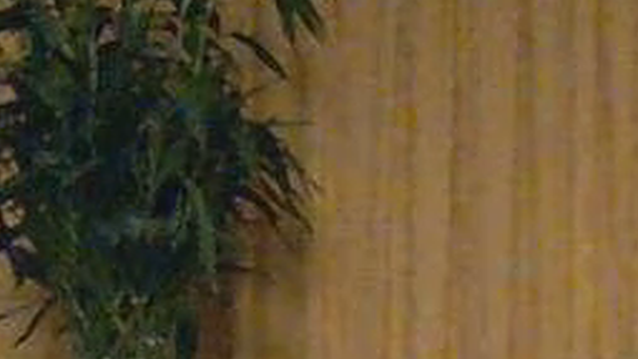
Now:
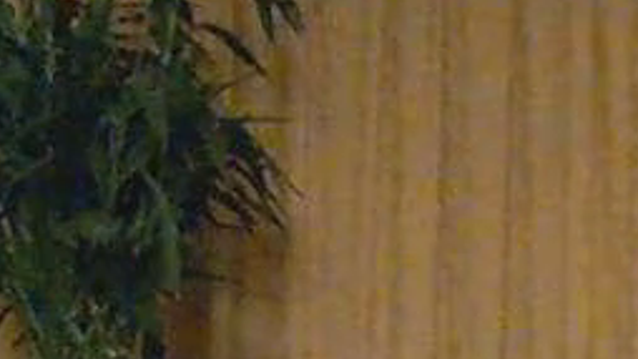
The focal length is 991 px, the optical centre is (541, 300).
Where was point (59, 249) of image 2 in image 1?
[102, 245]
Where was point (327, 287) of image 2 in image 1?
[345, 279]
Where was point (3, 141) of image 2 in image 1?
[50, 144]
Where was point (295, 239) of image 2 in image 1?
[316, 235]
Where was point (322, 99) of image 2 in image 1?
[340, 100]
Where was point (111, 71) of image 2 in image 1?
[148, 78]
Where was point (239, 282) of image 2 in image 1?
[265, 275]
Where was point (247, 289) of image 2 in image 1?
[272, 282]
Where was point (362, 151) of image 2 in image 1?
[378, 150]
